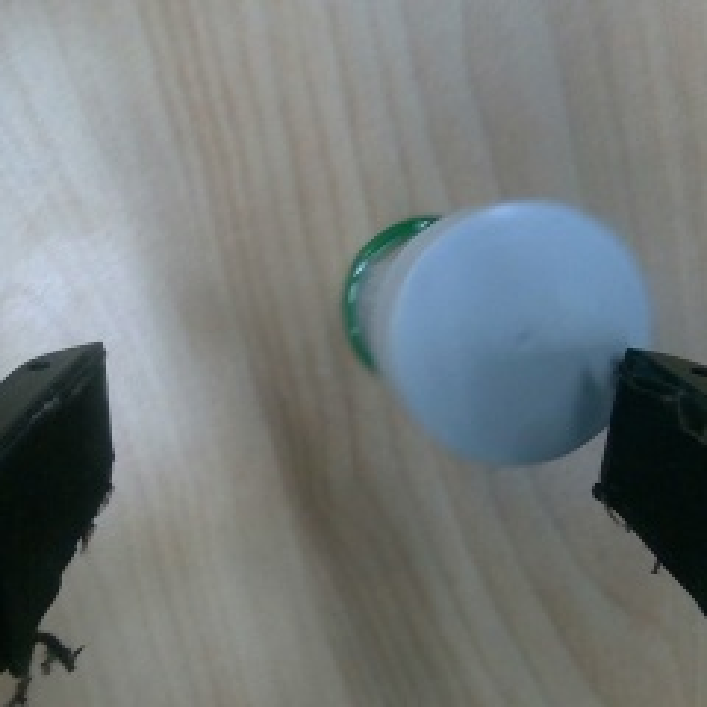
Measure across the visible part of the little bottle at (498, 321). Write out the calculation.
Real span ≈ 3.9 cm
Edge pixels: (479, 207), (522, 462)
Apparent span = √((522 − 479)² + (462 − 207)²) = 259 px
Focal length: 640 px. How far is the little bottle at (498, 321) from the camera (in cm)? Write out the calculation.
Depth = focal length × real span / apparent span = 640 × 3.9 / 259 = 9.6 cm
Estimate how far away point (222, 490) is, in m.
0.153
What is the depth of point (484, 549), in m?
0.160
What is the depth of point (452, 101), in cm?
14.2
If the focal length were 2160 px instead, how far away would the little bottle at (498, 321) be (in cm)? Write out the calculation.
Depth = focal length × real span / apparent span = 2160 × 3.9 / 259 = 32.5 cm
